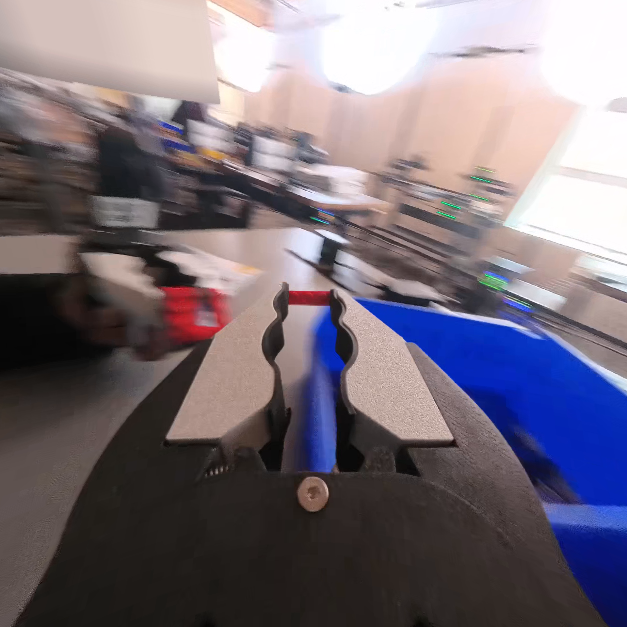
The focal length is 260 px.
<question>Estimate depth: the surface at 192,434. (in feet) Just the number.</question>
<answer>0.2</answer>
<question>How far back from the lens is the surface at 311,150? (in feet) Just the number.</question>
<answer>4.5</answer>
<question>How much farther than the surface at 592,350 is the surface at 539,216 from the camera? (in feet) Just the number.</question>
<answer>1.3</answer>
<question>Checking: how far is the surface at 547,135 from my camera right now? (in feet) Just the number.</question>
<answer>8.9</answer>
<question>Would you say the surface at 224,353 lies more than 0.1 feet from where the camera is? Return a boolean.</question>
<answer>true</answer>
